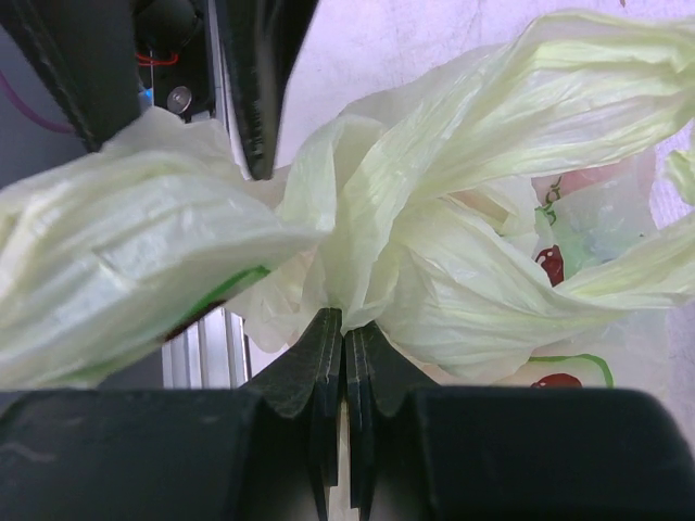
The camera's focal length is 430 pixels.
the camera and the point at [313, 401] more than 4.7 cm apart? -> yep
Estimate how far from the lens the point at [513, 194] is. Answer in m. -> roughly 0.191 m
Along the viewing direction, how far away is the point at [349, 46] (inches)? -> roughly 15.3 in
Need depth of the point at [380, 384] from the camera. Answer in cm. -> roughly 8.0 cm
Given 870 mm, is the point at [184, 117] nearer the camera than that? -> yep
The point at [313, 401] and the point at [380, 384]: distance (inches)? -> roughly 0.6 in
